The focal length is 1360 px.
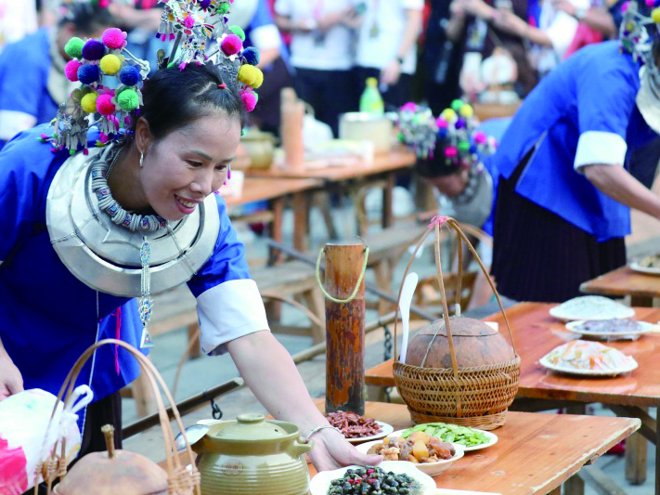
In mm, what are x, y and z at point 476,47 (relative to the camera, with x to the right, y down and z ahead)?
(840, -1143, 7801)

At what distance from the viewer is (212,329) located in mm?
2273

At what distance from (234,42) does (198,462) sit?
65 cm

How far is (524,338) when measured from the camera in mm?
3084

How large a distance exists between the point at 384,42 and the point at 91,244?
5.92 m

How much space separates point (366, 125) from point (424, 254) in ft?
3.05

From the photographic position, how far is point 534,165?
4020 mm

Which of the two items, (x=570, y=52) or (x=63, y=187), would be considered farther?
(x=570, y=52)

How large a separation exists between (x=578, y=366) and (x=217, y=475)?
3.35 feet

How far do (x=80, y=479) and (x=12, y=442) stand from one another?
34cm

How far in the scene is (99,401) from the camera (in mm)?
2583

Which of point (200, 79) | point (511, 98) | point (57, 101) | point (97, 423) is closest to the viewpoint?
point (200, 79)

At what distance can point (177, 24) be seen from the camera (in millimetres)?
2126

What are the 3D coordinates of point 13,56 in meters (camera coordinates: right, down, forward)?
(-1.07, -0.65, 4.57)

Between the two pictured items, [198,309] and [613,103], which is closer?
[198,309]

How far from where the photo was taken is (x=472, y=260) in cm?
565

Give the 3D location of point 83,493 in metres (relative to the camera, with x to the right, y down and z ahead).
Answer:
(-0.29, 0.29, 1.60)

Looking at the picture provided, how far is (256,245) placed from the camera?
7420mm

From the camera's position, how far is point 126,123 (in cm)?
210

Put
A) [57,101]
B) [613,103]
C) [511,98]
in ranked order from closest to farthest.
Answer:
[613,103], [57,101], [511,98]

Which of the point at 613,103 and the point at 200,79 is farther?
the point at 613,103

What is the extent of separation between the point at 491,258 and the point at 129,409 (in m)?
1.38

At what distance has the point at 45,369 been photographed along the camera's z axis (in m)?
2.42
